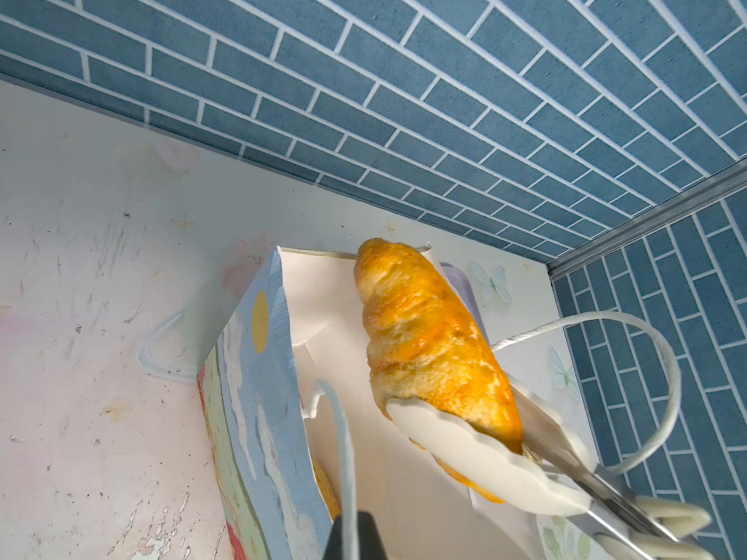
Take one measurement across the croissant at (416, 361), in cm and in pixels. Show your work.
True size ≈ 5.4 cm
Opposite edges: (372, 387), (477, 327)
Apparent size = √((477 - 372)² + (387 - 327)²) = 121 px
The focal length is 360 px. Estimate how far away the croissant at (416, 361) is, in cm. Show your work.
Depth = focal length × true size / apparent size = 360 × 5.4 / 121 = 16.1 cm
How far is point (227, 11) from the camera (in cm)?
36.9
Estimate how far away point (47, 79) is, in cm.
41.7
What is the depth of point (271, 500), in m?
0.189
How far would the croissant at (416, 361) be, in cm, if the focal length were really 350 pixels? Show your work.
Depth = focal length × true size / apparent size = 350 × 5.4 / 121 = 15.6 cm
